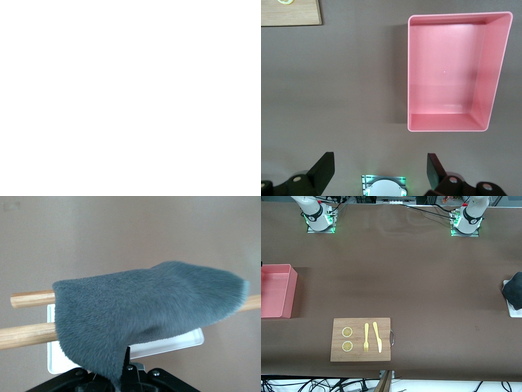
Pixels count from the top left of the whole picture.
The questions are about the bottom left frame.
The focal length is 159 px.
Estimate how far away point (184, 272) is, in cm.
15.6
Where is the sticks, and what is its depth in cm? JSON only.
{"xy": [28, 335], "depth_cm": 10.9}
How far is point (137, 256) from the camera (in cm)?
30.1
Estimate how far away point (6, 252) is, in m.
0.267
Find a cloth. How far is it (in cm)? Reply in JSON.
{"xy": [138, 310], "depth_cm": 12.2}
